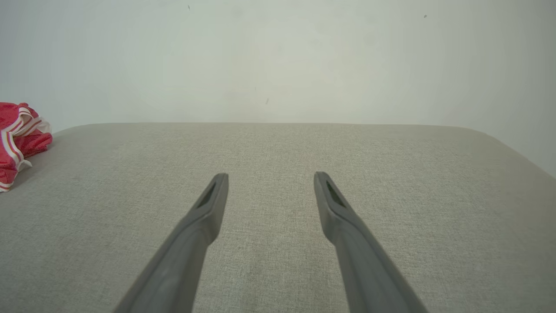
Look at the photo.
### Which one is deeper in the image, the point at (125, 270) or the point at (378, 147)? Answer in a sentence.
I think the point at (378, 147).

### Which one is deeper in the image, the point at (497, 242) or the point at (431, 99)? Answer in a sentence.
I think the point at (431, 99).

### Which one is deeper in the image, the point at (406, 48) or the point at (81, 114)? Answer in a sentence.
I think the point at (81, 114).

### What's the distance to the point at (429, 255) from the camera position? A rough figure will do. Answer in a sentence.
Its depth is about 20 cm.

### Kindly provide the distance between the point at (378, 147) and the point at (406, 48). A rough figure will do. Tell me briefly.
36 cm or so.

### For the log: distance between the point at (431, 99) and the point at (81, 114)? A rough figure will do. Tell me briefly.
Looks like 116 cm.

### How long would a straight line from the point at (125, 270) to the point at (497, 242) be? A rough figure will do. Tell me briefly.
~37 cm

